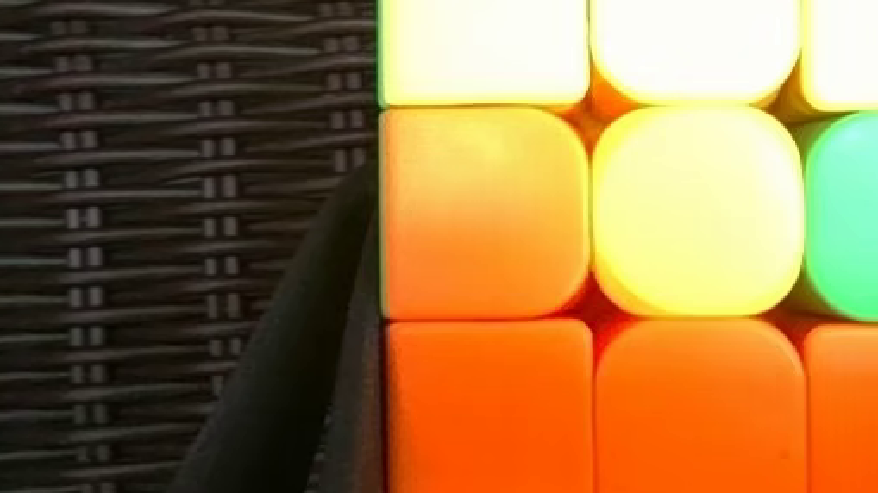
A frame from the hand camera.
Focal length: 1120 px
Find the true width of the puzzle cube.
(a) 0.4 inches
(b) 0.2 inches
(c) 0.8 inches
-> (c) 0.8 inches
